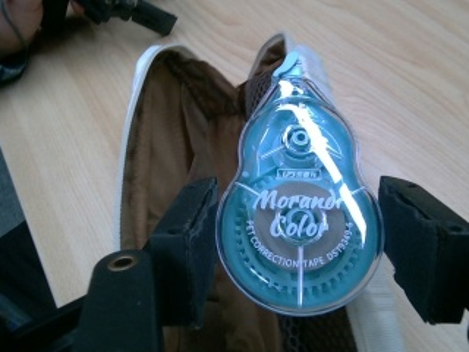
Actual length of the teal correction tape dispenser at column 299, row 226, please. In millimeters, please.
59 mm
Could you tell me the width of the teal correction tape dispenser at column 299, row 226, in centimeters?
4.1 cm
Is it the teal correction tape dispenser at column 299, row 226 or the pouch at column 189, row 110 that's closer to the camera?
the teal correction tape dispenser
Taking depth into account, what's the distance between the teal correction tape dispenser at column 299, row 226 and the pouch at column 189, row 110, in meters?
0.171 m
